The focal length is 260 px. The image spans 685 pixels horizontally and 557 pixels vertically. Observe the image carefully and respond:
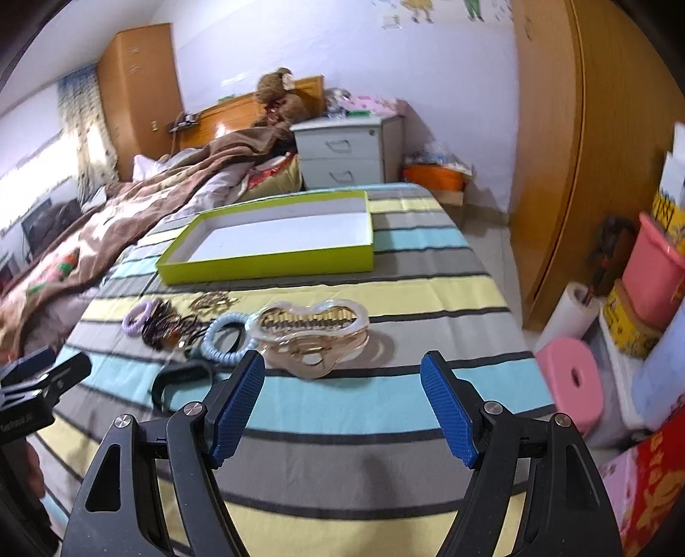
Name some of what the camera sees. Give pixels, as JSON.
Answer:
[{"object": "clear heart-shaped clip", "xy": [313, 334]}]

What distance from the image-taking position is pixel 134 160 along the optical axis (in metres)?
1.47

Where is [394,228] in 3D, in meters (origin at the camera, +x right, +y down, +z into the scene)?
(0.072, -0.079, 0.340)

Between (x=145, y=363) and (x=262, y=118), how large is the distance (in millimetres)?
1364

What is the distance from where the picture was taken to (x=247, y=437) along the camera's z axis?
154 mm

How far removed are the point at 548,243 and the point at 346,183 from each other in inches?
32.81

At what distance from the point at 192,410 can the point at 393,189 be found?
1.517 feet

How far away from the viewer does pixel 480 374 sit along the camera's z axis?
17.0 centimetres

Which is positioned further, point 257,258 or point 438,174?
point 438,174

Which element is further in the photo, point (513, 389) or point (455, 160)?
point (455, 160)

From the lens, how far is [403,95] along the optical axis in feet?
3.60

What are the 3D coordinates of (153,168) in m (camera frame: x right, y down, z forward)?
(-1.396, -0.886, 1.444)

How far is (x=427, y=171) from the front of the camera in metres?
1.12

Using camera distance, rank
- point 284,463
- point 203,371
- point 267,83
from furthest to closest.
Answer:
point 267,83 → point 203,371 → point 284,463

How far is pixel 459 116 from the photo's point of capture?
41.27 inches

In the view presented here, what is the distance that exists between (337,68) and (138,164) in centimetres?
166.7

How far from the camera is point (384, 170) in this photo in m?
1.00

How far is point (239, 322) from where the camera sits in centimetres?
23.8
